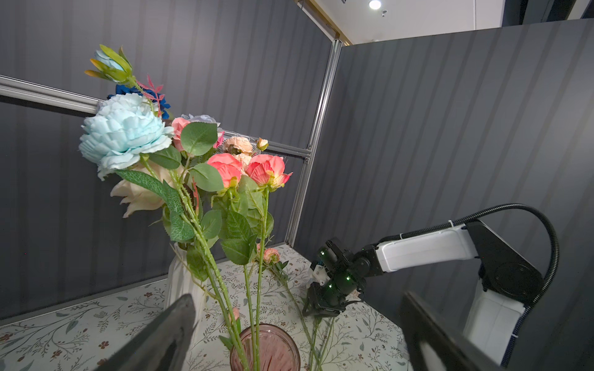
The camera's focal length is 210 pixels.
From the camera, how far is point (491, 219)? 61.6 cm
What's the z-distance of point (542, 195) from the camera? 54.9 cm
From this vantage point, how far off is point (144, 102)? 23.9 cm
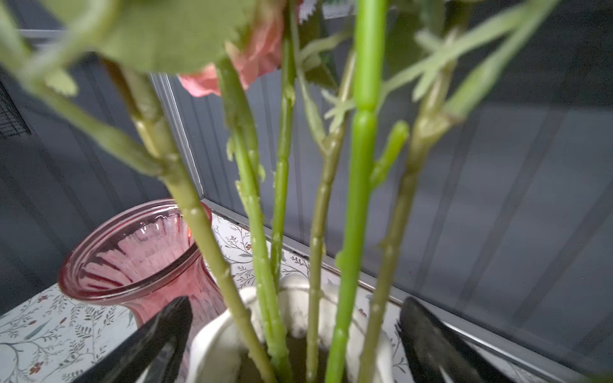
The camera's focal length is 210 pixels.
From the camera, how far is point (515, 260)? 25.2 cm
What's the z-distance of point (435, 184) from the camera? 26.7 cm
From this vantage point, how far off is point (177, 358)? 7.8 cm
